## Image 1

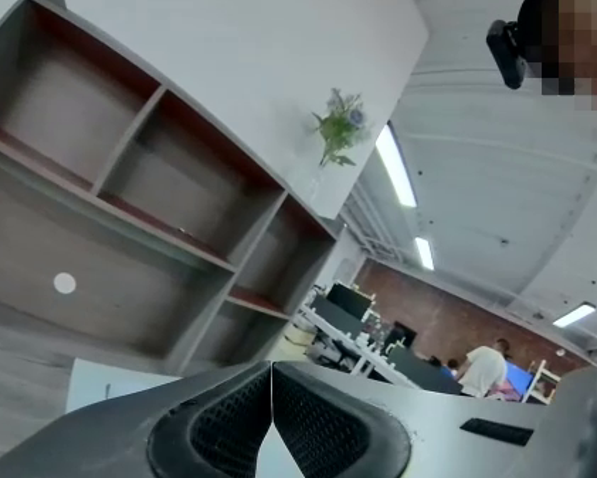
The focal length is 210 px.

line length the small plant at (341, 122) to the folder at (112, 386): 0.73 m
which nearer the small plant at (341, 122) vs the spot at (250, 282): the small plant at (341, 122)
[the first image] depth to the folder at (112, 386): 0.24 m
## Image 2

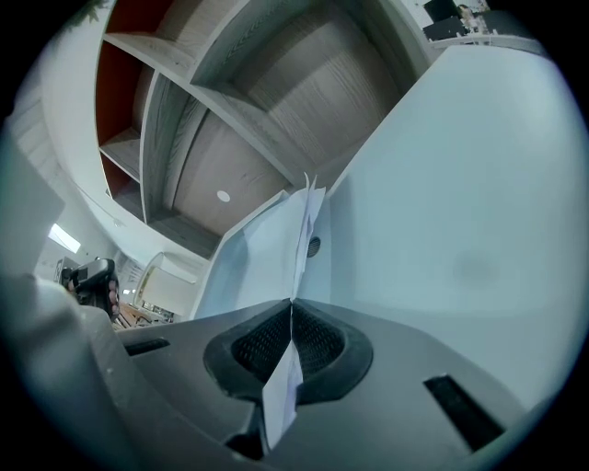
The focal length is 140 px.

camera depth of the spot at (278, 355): 0.09 m
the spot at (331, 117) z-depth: 0.23 m
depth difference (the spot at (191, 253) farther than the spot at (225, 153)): 0.26 m
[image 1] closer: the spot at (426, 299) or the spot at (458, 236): the spot at (458, 236)
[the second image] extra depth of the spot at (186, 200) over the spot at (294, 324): 0.39 m
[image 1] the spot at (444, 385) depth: 1.69 m
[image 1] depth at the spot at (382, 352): 2.39 m
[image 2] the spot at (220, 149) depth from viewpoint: 0.31 m
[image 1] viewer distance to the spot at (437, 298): 4.82 m
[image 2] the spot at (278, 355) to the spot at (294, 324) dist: 0.03 m
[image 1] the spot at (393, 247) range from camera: 4.62 m
